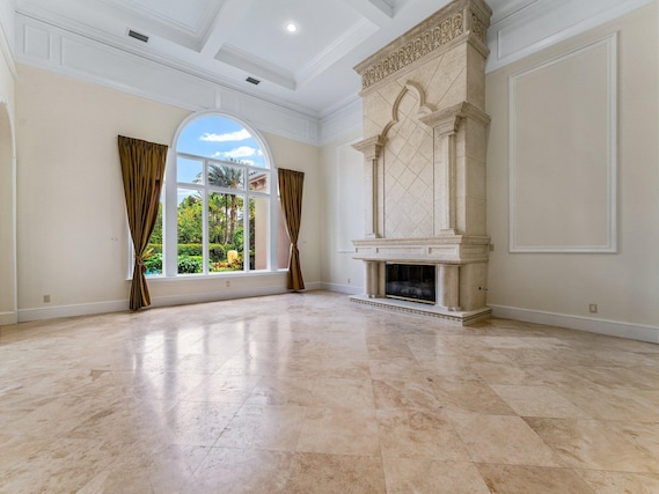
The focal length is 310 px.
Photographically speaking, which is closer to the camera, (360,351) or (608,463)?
(608,463)

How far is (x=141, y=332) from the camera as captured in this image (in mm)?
3912

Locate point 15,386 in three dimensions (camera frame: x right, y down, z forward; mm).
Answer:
(-2440, 1089, 2357)

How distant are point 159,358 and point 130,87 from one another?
490 centimetres

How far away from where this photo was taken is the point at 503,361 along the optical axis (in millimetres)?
2894

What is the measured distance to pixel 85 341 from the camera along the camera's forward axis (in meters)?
3.51

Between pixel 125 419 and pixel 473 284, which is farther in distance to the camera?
pixel 473 284

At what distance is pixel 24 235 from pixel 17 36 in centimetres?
290

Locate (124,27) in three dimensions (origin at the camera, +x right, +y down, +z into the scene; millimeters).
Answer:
(-3236, -3472, 4799)

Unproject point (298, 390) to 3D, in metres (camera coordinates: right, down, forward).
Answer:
(-0.24, 1.08, 2.30)

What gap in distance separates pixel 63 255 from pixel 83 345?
2197 mm

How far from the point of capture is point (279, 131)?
7.41 m

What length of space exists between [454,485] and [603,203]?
4041 mm

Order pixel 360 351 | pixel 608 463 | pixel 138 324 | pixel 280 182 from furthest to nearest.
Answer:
pixel 280 182 > pixel 138 324 > pixel 360 351 > pixel 608 463

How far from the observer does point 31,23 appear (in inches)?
178

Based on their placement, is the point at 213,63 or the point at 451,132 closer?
the point at 451,132

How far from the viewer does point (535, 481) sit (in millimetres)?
1405

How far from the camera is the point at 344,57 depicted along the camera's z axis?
567cm

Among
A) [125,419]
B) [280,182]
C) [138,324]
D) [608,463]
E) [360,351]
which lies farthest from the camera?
[280,182]

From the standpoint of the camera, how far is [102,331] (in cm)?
395

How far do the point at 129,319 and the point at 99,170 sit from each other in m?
2.54

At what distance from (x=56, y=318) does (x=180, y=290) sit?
1.81m

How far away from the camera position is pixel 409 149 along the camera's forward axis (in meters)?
5.29
